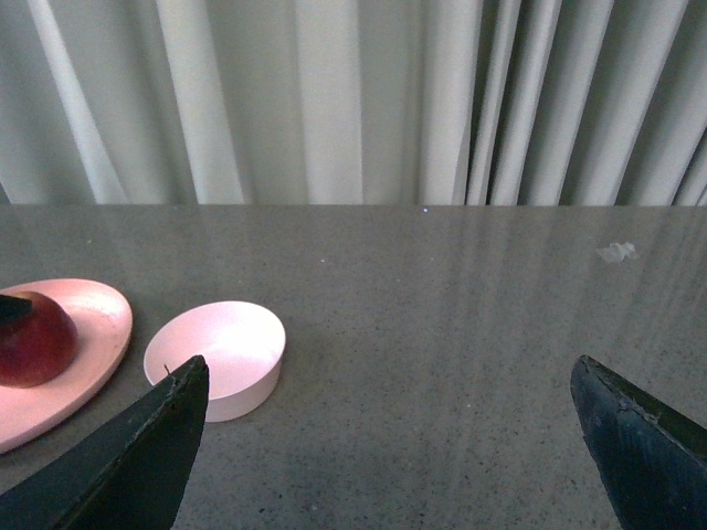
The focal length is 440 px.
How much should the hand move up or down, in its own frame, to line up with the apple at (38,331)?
Down: 16.7 cm
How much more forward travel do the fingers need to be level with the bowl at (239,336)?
~26.9 cm
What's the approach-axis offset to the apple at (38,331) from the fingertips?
~22.5 cm
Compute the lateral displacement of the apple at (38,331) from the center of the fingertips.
Left: 28.4 cm
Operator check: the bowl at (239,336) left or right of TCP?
Left
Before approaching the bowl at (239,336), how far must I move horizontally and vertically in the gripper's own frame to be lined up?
Left: 12.3 cm, down: 20.6 cm
